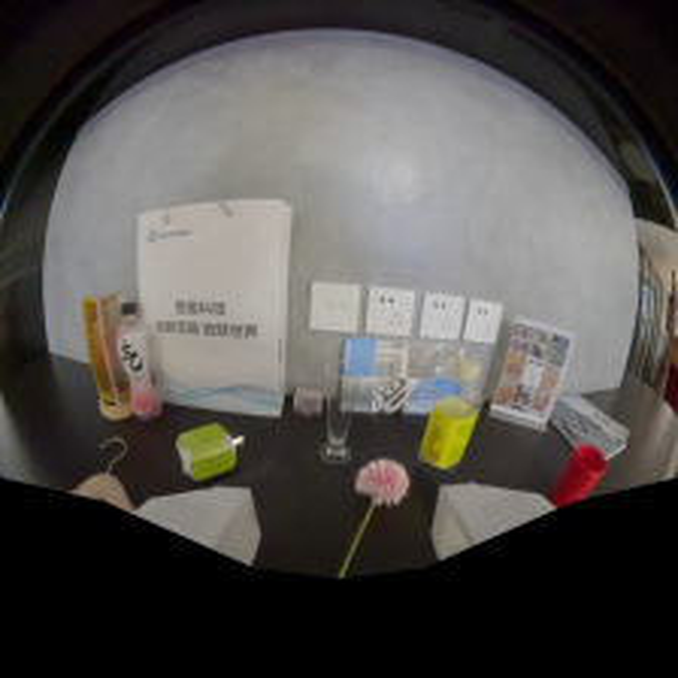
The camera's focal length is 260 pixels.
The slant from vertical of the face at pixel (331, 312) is 0°.
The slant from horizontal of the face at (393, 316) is 89°.
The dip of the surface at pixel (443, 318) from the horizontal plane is 89°.
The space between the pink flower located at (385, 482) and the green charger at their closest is 145 millimetres.
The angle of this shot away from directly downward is 72°.
